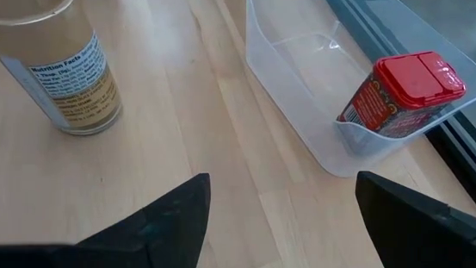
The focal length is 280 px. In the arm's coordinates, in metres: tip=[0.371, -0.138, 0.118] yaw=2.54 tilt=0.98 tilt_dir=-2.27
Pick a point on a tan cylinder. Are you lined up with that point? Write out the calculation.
Tan cylinder: at (53, 59)
Where the gripper would land, going straight down: (247, 259)
Offset right in the picture ≈ -0.129 m
Offset up in the picture ≈ 0.089 m
Picture right, in the arm's axes = (cos(yaw), sin(yaw)) = (cos(2.54), sin(2.54)) = (-0.824, 0.566)
Picture up, in the arm's axes = (-sin(yaw), cos(yaw)) = (-0.566, -0.824)
Move = offset right * picture right + offset up * picture up = -0.129 * (-0.824, 0.566) + 0.089 * (-0.566, -0.824) = (0.056, -0.146) m
Goal = tip + move = (0.371, -0.138) + (0.056, -0.146) = (0.427, -0.284) m
Length of the move = sqrt(0.056^2 + (-0.146)^2) = 0.156 m
Lined up (within 0.02 m)? 0.156 >= 0.02, so no
